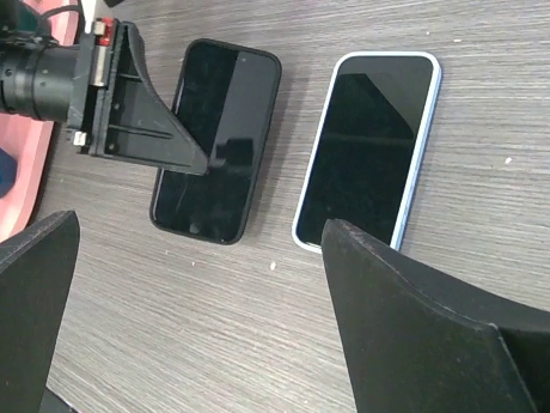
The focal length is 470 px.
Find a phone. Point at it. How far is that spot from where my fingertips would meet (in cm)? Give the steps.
Where the fingertips would meet: pixel (197, 229), depth ~ 14.9 cm
Phone: pixel (384, 92), depth ~ 32.7 cm
Ahead = object depth - fingertip depth = 32.7 - 14.9 = 17.8 cm
Right of the fingertips ~ 12.8 cm
Down from the fingertips ~ -7.4 cm
Straight-line distance = sqrt(ahead**2 + right**2 + down**2) = sqrt(17.8**2 + 12.8**2 + (-7.4)**2) = 23.1 cm
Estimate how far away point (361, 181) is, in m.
0.321
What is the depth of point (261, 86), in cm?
35.7
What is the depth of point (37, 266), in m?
0.116
